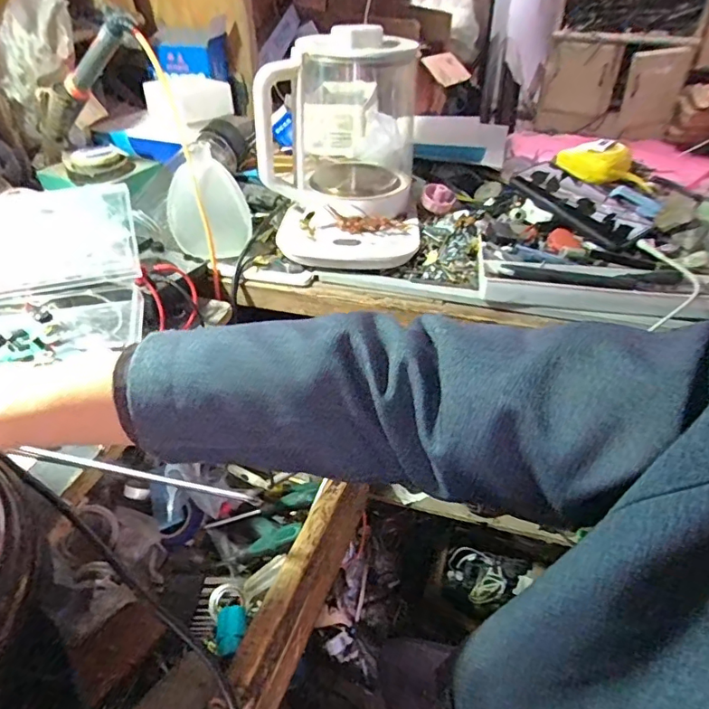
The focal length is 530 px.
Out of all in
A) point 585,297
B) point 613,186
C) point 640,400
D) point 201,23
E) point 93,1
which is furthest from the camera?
point 201,23

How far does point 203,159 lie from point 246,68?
21.41 inches

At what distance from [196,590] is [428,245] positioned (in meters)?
0.450

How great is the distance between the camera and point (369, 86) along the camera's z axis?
0.830 meters

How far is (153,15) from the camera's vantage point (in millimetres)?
1006

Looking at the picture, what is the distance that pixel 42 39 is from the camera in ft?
2.245

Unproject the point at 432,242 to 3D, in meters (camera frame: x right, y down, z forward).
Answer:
(0.093, -0.132, 0.625)

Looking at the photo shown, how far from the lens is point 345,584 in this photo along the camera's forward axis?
1.074 m

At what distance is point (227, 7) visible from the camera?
96.0 cm

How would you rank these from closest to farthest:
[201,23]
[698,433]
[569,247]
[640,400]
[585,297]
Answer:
1. [698,433]
2. [640,400]
3. [585,297]
4. [569,247]
5. [201,23]

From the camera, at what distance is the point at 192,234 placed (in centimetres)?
62.5

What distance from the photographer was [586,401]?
10.08 inches

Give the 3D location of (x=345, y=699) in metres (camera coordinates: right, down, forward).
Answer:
(-0.018, 0.670, 1.024)

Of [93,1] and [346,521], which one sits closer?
[346,521]

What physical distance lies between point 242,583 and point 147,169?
52.6 centimetres

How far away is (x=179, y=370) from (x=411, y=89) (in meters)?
1.804

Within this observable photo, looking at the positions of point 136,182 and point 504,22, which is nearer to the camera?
point 136,182

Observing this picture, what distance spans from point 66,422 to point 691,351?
1.066 ft

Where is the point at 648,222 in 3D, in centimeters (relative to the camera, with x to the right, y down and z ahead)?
(34.1, -15.3, 61.1)

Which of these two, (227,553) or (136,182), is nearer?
(227,553)

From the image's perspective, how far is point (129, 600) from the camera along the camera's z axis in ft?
1.664

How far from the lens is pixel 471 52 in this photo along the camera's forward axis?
6.868 feet

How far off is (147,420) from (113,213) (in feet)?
1.108
